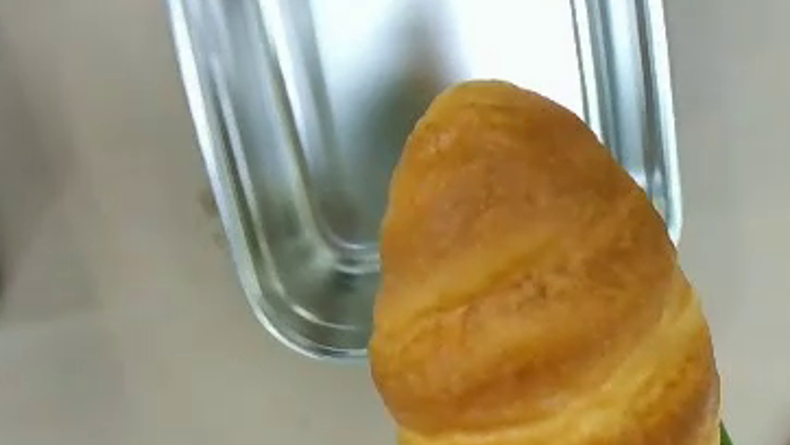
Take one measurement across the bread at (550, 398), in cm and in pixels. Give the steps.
Real size: about 4.6 cm
Endpoints: (395, 417), (715, 380)
Apparent size = sqrt((715 - 395)^2 + (417 - 380)^2) = 322 px
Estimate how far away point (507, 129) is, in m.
0.103
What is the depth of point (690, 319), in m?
0.110
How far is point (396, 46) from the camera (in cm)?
25.2
